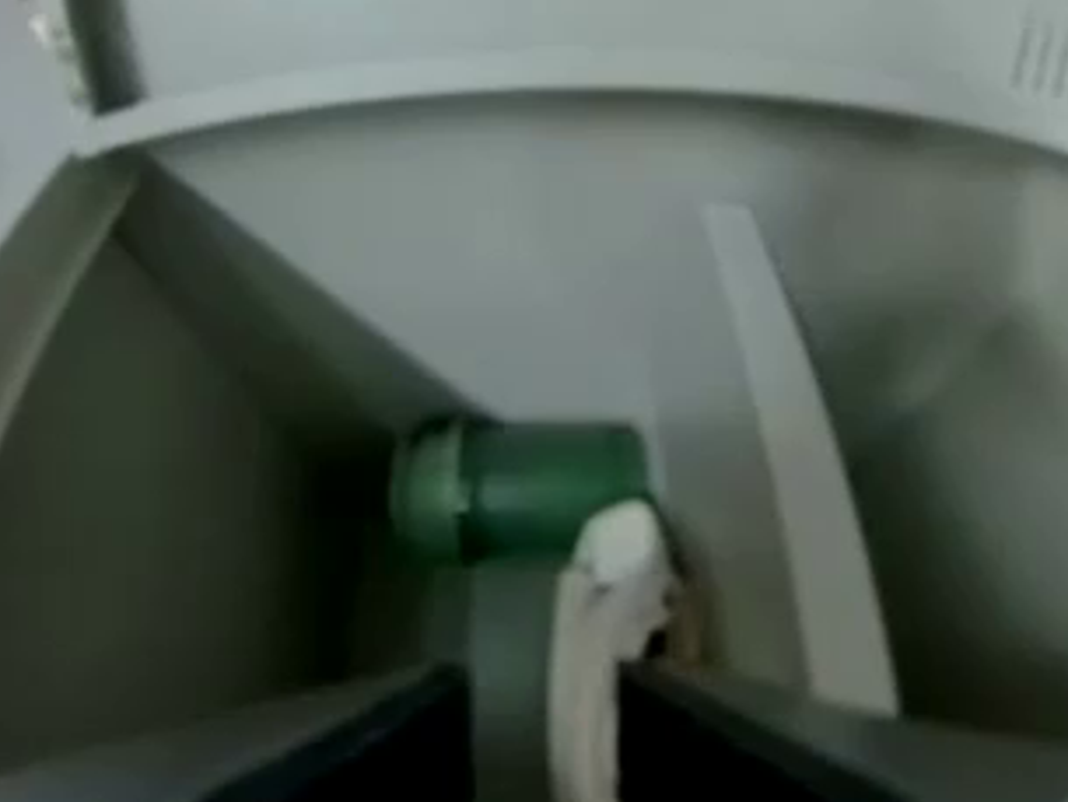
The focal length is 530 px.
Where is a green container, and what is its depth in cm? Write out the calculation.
Location: (512, 485)
Edges: (519, 422), (519, 562)
Apparent span = 562 - 422 = 140 px
True span ≈ 8.2 cm
Distance = focal length × true span / apparent span = 530 × 8.2 / 140 = 31.0 cm
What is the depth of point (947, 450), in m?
0.29
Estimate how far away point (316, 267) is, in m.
0.21
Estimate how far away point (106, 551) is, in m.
0.14
